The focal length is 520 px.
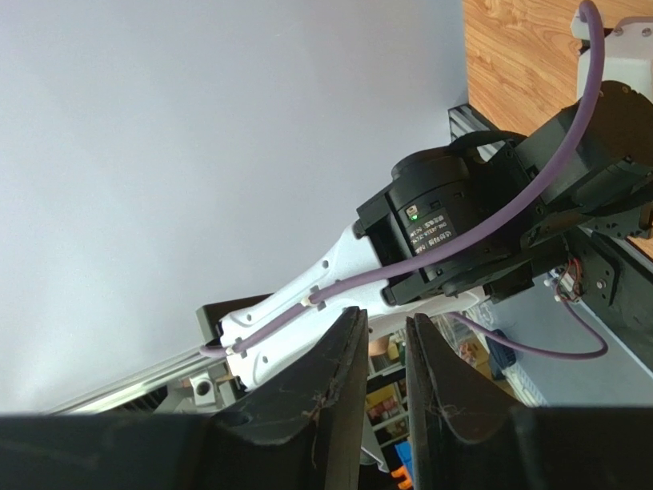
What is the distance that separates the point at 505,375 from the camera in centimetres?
109.5

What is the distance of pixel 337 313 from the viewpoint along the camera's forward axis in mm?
351

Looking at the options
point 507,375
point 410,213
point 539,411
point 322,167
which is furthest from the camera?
point 507,375

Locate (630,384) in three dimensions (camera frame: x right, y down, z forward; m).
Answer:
(0.381, 0.175, 0.603)

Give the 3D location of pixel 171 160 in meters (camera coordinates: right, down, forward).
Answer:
(-0.218, -0.120, 0.764)

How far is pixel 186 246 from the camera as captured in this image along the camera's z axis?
0.87m

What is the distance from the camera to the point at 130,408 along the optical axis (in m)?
0.04

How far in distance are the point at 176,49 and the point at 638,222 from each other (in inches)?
22.44

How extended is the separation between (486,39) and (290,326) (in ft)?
1.54

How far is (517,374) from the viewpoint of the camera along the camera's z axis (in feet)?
3.32

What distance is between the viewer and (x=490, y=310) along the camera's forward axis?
102.1 cm

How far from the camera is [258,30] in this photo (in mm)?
677

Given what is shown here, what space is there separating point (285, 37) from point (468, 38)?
0.25 metres

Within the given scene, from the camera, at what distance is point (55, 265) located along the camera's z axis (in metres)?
0.82

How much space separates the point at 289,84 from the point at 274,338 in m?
0.46

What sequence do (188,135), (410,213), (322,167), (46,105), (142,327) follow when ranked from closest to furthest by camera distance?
(410,213) → (46,105) → (188,135) → (322,167) → (142,327)

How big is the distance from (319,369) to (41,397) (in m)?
1.08

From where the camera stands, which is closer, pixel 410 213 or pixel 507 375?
pixel 410 213

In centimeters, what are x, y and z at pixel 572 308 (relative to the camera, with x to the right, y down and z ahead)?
(33.9, 8.8, 67.6)

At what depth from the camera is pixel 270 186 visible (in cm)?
83.7

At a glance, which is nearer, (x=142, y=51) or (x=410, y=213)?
(x=410, y=213)

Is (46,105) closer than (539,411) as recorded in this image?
No

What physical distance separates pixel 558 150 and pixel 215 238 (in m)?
0.69
